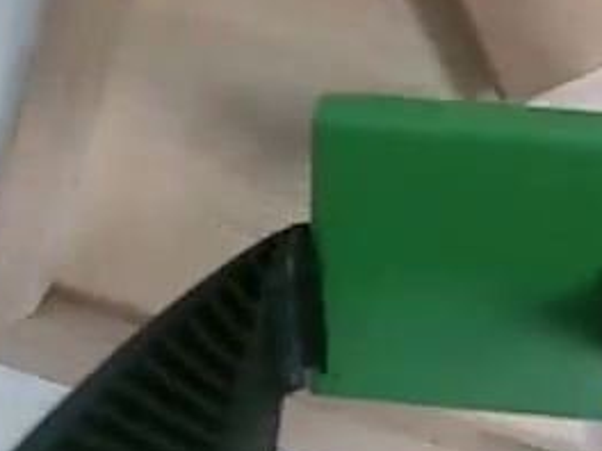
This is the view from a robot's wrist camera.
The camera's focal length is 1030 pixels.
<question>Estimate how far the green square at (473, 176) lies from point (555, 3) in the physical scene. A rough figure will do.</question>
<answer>0.03 metres</answer>
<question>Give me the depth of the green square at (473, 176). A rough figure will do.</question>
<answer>0.12 metres</answer>
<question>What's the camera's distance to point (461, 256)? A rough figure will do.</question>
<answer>0.12 metres</answer>
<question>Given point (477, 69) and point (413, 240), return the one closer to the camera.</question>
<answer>Point (413, 240)</answer>
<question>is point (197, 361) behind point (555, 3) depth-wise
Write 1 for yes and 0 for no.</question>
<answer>0</answer>
